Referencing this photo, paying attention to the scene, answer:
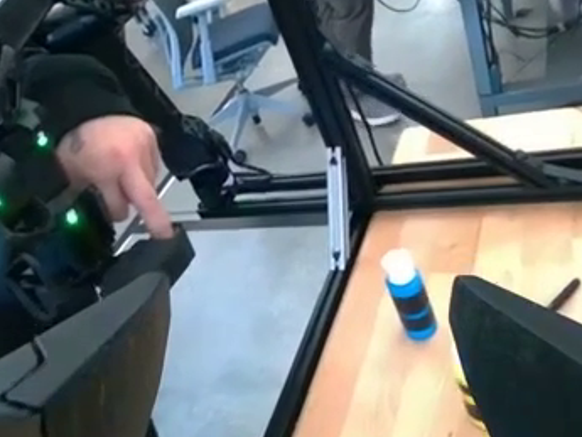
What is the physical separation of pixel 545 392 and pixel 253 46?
2.621 metres

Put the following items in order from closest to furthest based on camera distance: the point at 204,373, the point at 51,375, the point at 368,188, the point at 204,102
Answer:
the point at 51,375 < the point at 368,188 < the point at 204,373 < the point at 204,102

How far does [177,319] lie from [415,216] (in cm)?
147.0

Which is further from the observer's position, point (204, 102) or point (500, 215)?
point (204, 102)

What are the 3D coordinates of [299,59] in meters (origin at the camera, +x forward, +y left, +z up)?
(0.617, -0.009, 0.180)

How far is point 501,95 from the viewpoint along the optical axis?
6.244 ft

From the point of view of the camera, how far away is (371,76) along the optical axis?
2.015 feet

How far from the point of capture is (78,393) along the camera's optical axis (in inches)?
2.58

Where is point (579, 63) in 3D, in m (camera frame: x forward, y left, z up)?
(1.874, -0.969, 0.524)

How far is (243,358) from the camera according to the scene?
5.720ft

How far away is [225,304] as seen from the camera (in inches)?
77.71

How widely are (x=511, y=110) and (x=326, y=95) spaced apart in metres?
1.506

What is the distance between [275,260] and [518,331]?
1.980m

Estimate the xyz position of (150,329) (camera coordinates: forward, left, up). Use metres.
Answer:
(0.093, 0.024, -0.019)

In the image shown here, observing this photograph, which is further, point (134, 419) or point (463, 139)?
point (463, 139)

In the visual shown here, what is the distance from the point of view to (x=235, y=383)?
1.678m

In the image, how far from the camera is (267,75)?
3.251m

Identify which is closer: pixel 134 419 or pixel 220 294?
pixel 134 419

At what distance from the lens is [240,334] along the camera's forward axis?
1.829 metres

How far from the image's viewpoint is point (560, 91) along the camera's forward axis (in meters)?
1.824

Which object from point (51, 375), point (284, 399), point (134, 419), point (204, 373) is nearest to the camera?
point (51, 375)

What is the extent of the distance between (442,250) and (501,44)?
170.1cm

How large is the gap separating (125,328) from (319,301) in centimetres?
57.4
